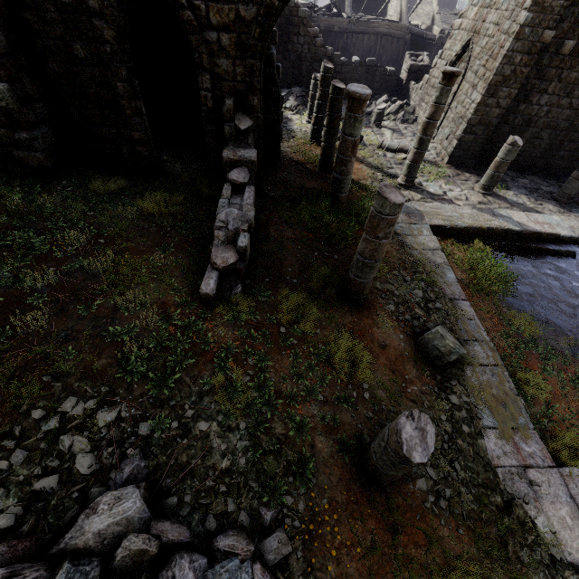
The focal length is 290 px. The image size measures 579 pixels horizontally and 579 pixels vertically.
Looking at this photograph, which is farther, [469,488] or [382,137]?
[382,137]

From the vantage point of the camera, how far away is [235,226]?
17.5ft

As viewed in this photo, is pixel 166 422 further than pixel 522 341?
No

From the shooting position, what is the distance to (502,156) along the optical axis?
11141 mm

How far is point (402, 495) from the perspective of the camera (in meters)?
4.12

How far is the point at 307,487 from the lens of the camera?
3.92 m

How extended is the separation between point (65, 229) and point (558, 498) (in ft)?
32.2

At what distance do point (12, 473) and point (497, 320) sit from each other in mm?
9561

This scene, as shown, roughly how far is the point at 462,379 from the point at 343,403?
290 centimetres

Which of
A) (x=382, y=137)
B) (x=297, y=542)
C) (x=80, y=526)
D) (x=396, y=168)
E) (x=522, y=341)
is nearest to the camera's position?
(x=80, y=526)

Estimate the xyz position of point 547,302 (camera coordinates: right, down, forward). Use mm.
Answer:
(7584, 385, 8500)

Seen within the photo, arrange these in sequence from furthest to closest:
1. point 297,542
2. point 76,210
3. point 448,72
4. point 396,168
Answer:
point 396,168 → point 448,72 → point 76,210 → point 297,542

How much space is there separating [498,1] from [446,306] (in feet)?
45.2

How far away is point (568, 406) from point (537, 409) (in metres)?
0.79

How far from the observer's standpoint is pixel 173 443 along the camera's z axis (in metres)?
3.77

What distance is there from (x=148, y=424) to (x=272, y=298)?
279cm

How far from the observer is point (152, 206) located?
6426 millimetres

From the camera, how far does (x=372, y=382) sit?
5.28 meters

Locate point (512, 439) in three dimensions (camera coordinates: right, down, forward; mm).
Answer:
(4038, 2711, 5242)

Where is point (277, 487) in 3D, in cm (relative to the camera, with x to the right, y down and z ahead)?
(-16, 254, 373)

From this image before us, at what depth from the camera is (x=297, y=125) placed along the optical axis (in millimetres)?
16031

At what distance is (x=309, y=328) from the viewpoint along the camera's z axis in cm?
530

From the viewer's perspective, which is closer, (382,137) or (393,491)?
(393,491)
